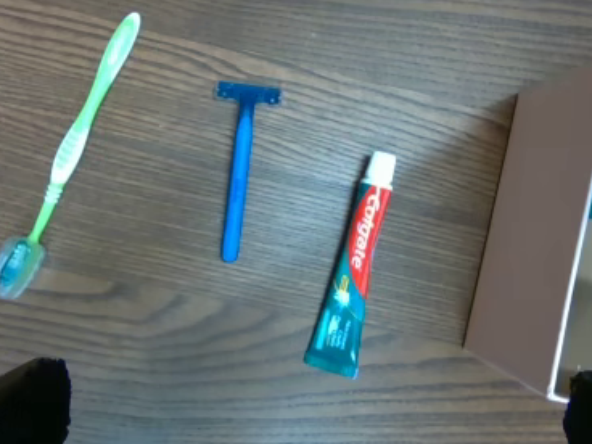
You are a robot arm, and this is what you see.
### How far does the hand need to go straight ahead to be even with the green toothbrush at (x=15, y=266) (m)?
roughly 0.180m

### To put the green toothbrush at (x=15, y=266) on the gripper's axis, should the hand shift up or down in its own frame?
down

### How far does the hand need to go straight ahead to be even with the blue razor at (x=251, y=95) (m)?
roughly 0.259m

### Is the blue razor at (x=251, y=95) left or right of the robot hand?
left

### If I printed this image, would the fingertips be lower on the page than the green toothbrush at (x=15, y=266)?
yes

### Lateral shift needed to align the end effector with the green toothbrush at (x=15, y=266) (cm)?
left: 17.2cm

